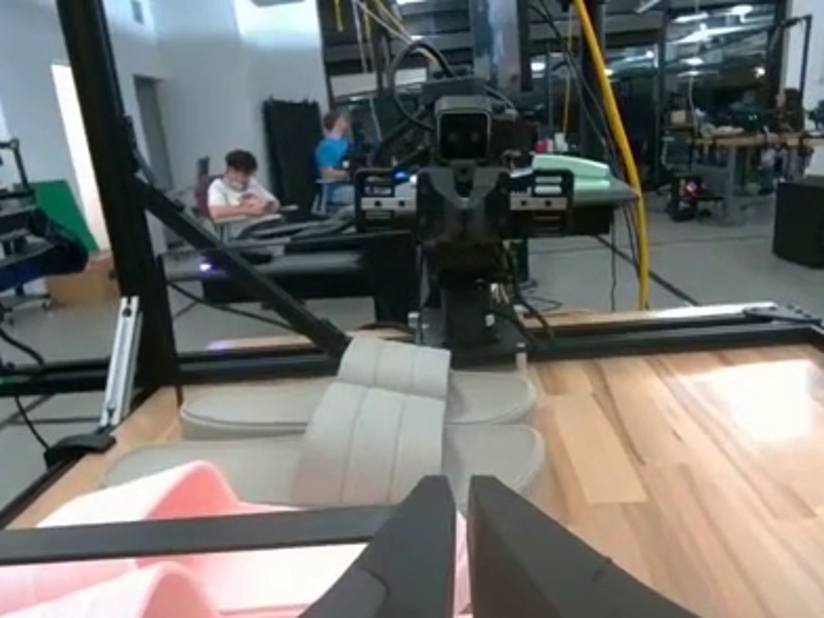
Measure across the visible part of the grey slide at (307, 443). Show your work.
Actual span ≈ 22.5 cm
Edges: (180, 442), (543, 447)
Span in the image = √((543 − 180)² + (447 − 442)²) = 363 px
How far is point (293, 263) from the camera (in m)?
1.157
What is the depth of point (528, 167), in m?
0.593
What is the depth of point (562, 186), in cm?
56.9
